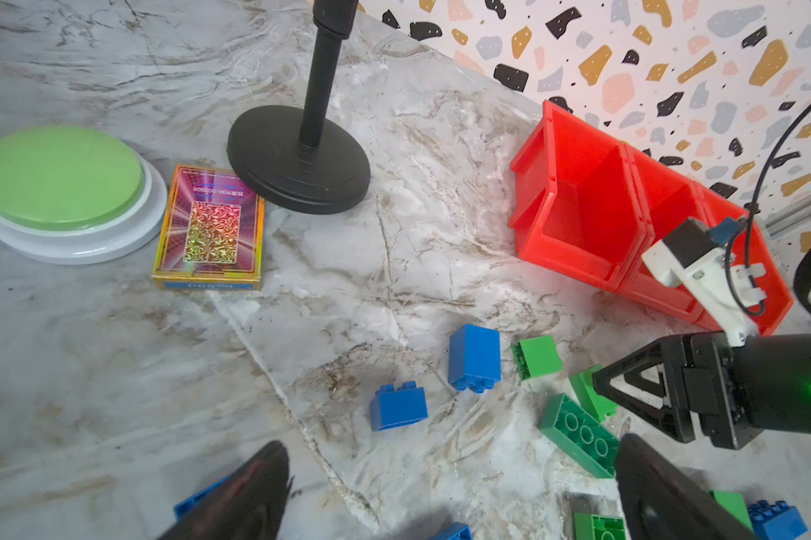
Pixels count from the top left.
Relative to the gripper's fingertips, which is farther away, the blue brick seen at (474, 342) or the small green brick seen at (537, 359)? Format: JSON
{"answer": "small green brick"}
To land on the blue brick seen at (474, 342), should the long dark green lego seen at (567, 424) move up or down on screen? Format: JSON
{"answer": "up"}
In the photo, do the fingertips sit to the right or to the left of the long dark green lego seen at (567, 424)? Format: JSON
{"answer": "left"}
